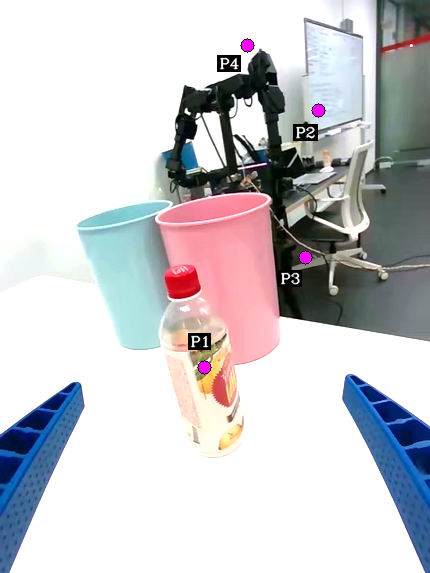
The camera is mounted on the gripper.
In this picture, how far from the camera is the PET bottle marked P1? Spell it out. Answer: Thirty-three centimetres
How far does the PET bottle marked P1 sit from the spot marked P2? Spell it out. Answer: Three hundred fifty-five centimetres
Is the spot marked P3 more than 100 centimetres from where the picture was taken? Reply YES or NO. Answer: YES
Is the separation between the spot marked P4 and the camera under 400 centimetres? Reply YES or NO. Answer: YES
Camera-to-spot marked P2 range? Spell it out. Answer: Three hundred twenty-six centimetres
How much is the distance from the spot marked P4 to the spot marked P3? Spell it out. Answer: One hundred seventy-five centimetres
